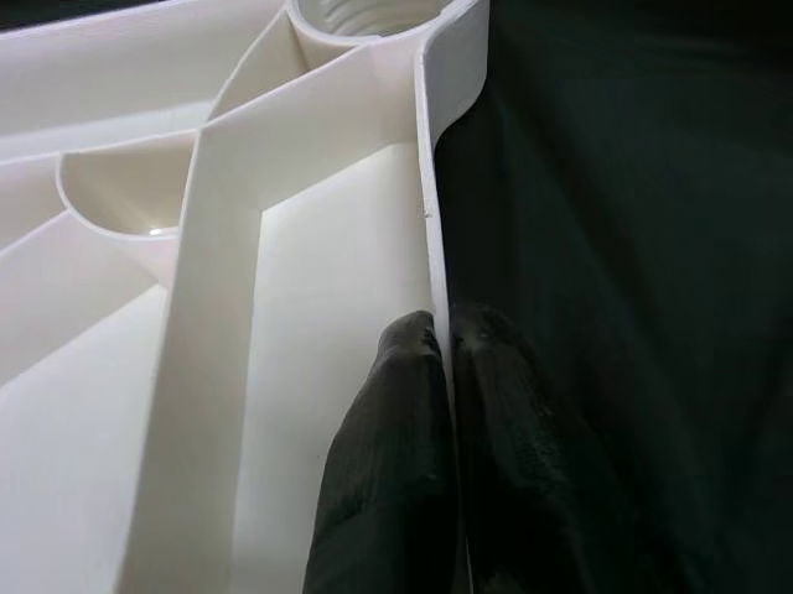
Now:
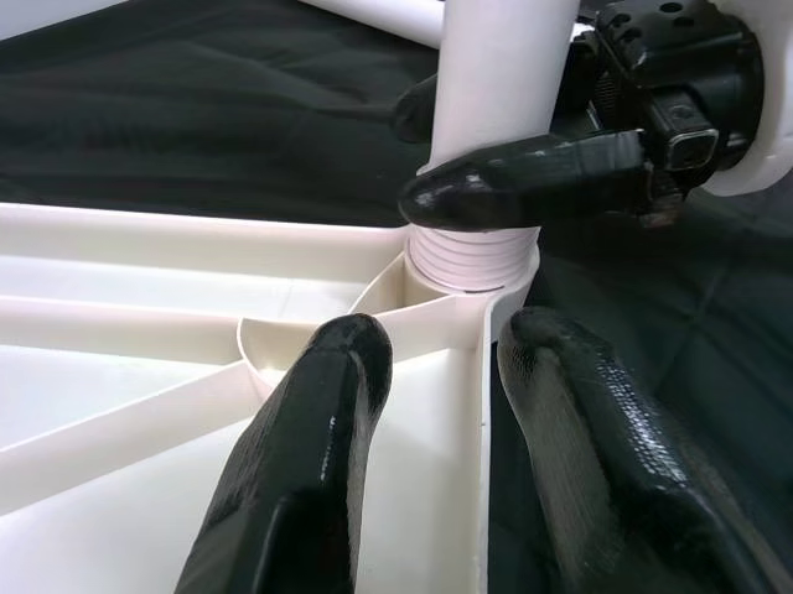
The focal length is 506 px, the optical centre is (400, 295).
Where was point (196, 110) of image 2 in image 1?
out of view
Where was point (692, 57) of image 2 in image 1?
out of view
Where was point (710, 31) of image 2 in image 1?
out of view
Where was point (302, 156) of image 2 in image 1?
out of view
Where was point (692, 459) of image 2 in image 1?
on the gripper
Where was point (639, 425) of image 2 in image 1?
on the gripper
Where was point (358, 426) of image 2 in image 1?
on the gripper
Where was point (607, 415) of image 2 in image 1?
on the gripper
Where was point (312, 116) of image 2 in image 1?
out of view
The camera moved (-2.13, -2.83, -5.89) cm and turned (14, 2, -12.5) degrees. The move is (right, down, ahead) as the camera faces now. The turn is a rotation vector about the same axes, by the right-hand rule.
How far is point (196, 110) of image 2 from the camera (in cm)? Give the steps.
Match in image 1: out of view, so can't triangulate
Depth ~ 32.7 cm
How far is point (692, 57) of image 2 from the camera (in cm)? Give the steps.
Match in image 1: out of view, so can't triangulate
Depth ~ 12.9 cm
